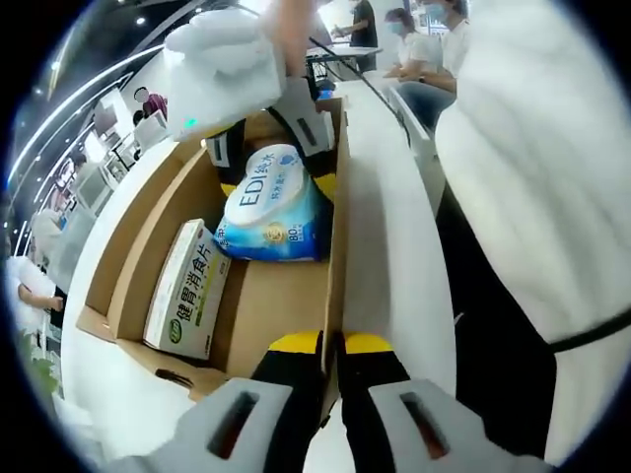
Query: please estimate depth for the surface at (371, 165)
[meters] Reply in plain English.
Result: Maybe 0.266m.
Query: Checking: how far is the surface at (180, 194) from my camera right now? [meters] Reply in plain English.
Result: The camera is 0.167m from the surface at (180, 194).
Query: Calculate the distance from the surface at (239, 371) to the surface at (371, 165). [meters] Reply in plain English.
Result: Just about 0.284m.
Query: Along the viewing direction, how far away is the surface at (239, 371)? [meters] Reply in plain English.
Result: 0.145m.
